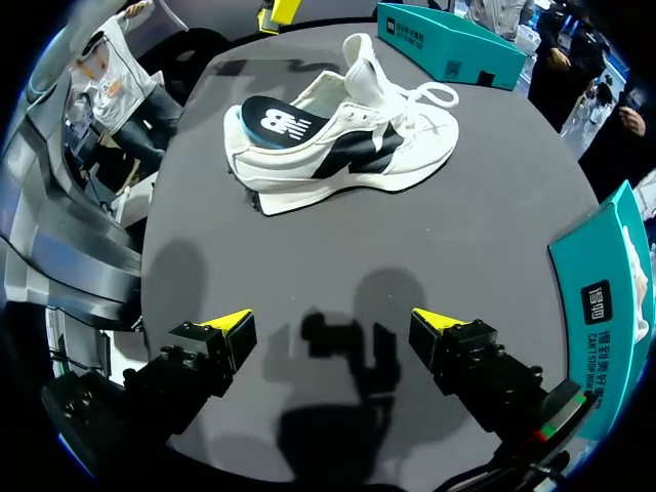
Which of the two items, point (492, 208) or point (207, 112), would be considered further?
point (207, 112)

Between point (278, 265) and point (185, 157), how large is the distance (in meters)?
0.300

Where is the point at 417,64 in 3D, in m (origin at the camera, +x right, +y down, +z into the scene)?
(0.212, -0.432, 0.388)

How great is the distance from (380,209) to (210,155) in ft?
0.964

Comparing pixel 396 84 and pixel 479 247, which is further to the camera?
pixel 396 84

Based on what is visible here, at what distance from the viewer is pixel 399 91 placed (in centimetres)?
18.8

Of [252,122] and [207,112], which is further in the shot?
[207,112]

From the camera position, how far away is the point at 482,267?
0.207m

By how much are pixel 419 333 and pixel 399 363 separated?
0.112 metres

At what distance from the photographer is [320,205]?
25.4 cm

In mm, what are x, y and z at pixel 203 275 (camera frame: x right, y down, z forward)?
(-161, 49, 234)

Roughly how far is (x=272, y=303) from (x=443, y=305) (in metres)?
0.180

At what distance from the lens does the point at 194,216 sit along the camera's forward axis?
26.8 cm

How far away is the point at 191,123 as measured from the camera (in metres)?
0.368

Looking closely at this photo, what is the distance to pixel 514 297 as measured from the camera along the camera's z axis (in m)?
0.187

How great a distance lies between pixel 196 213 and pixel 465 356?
0.333m

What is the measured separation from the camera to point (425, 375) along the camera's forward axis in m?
0.172

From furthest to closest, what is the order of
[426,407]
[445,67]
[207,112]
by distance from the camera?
1. [207,112]
2. [445,67]
3. [426,407]

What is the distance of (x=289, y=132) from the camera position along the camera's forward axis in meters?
0.183

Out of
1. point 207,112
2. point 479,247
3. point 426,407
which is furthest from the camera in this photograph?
point 207,112

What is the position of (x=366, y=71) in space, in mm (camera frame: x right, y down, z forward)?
(26, -129, 133)

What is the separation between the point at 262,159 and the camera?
18.1 cm

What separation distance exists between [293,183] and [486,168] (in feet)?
0.911
